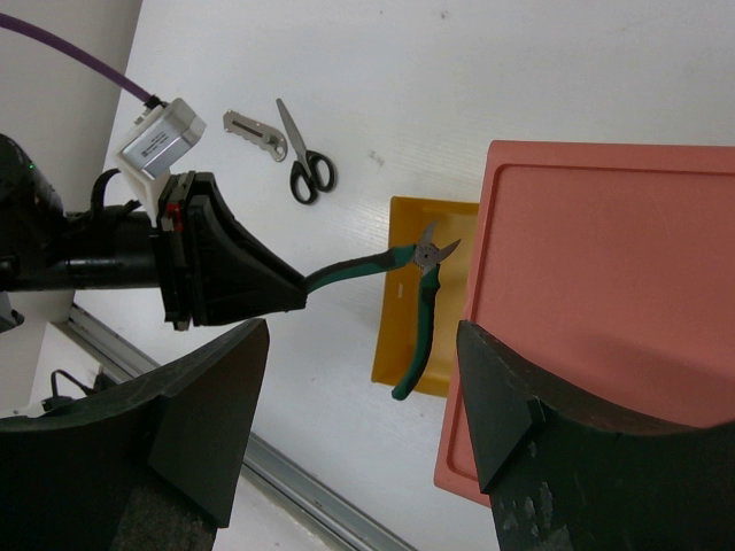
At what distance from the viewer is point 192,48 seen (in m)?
0.690

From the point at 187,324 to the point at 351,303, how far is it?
0.230 m

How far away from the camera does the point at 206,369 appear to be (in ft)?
0.325

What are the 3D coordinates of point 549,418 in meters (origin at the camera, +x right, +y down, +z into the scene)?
(0.028, 0.024, 0.073)

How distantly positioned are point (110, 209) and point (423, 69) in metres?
0.350

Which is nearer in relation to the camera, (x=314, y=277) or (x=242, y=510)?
(x=314, y=277)

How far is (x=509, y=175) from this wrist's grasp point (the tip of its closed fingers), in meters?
0.132

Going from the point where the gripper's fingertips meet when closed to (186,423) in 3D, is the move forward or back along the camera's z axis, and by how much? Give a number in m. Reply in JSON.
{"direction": "back", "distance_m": 0.060}

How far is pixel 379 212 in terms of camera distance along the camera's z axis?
51.5 cm

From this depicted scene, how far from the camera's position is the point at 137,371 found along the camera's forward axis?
0.723 metres

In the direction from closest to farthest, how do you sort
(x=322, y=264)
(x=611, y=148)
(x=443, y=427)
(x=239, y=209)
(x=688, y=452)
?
(x=688, y=452)
(x=611, y=148)
(x=443, y=427)
(x=322, y=264)
(x=239, y=209)

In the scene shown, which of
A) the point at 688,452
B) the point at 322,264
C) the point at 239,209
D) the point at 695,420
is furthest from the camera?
the point at 239,209

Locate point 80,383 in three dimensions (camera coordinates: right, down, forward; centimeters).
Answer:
(-51.8, 19.5, 77.9)

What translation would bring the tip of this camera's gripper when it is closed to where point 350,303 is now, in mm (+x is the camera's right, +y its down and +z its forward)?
(-25, 18, 380)

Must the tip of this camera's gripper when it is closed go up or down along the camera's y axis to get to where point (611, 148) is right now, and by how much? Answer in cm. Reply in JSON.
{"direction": "up", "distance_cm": 7.7}

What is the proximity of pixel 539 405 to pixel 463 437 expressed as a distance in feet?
0.571

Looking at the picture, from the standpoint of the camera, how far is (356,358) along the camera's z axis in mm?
523

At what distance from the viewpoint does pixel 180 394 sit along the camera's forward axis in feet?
0.283

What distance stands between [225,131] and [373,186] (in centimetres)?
26.8

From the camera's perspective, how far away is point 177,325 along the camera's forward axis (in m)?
0.320

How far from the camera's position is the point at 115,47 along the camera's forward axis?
795 millimetres

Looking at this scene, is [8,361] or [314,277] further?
[8,361]

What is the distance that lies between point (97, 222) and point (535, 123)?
0.382m

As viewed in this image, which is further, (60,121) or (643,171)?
(60,121)

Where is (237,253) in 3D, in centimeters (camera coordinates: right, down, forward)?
(-10.1, -1.4, 32.4)

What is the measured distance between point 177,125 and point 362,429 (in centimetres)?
38.2

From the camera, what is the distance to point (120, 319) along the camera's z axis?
29.72 inches
